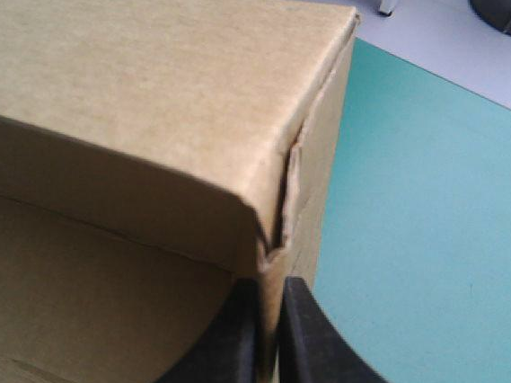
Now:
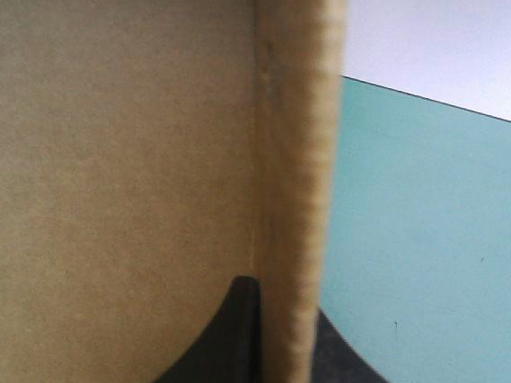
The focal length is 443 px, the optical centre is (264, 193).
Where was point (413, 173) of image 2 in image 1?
[502, 169]
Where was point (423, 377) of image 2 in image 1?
[503, 352]
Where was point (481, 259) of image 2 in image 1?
out of view
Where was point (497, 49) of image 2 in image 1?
out of view
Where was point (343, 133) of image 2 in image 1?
[437, 120]
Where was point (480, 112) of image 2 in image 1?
out of view
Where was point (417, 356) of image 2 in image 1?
[497, 331]
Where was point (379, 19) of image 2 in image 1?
[478, 41]
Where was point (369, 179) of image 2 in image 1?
[459, 164]
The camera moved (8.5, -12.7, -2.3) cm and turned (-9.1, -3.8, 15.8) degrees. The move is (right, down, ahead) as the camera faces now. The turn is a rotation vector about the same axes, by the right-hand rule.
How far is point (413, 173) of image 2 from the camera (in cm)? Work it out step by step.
Same point in image 1: (502, 169)
Lens distortion: small
Corrected for the turn = (502, 169) rotated by (9.1, 3.8, -15.8) degrees = (523, 22)
Parallax in y = 22 - 173 = -151 px
Pixels from centre = 22 - 193 = -171 px
Depth = (focal length * move down - pixels from centre * move ahead) / parallax = (443 * (-12.7) - (-171) * (-2.3)) / (-151) = (-5626.1 - 393.3) / (-151) = -6019.4 / (-151) = 39.9 cm
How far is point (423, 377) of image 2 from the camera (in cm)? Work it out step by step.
Same point in image 1: (503, 352)
Lens distortion: small
Corrected for the turn = (503, 352) rotated by (9.1, 3.8, -15.8) degrees = (559, 208)
Parallax in y = 208 - 377 = -169 px
Pixels from centre = 208 - 193 = 15 px
Depth = (focal length * move down - pixels from centre * move ahead) / parallax = (443 * (-12.7) - 15 * (-2.3)) / (-169) = (-5626.1 - (-34.5)) / (-169) = -5591.6 / (-169) = 33.1 cm
